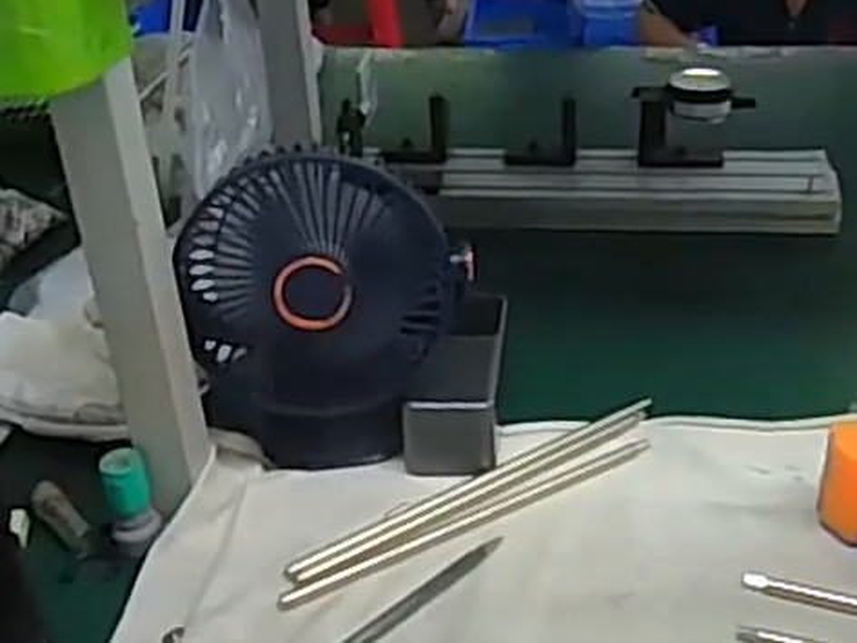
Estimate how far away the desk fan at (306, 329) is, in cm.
65.4
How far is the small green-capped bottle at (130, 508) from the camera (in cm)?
60.4
